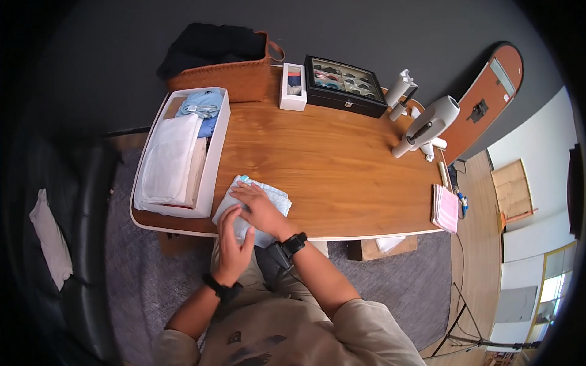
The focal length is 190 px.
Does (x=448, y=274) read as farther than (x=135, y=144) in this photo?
Yes

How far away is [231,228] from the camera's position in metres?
0.364

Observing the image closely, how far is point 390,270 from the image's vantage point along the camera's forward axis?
1268mm

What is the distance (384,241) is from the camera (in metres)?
1.100

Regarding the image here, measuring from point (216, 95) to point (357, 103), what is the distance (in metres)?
0.514

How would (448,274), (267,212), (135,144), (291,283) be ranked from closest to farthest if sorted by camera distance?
(267,212) < (291,283) < (135,144) < (448,274)

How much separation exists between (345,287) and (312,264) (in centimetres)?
9.4

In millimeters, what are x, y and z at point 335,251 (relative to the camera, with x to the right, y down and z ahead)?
(291, 471, 1216)

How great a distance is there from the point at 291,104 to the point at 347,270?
1.151m

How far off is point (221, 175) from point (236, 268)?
0.280m

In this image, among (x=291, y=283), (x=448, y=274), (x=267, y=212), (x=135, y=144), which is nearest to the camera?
(x=267, y=212)

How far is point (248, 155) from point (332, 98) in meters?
0.377

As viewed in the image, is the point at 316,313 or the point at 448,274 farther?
the point at 448,274

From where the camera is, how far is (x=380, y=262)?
1.265 m

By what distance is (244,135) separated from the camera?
602 millimetres

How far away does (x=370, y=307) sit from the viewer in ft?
1.045

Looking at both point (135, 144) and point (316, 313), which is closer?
point (316, 313)

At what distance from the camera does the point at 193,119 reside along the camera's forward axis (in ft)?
1.417

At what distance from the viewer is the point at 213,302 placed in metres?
0.329

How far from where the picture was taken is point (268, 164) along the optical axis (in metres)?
0.574

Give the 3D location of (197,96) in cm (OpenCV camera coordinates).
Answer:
(-28.9, -26.7, 47.6)

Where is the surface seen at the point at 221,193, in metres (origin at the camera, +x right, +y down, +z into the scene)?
(-0.208, 0.028, 0.517)

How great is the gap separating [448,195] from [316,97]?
0.718 meters
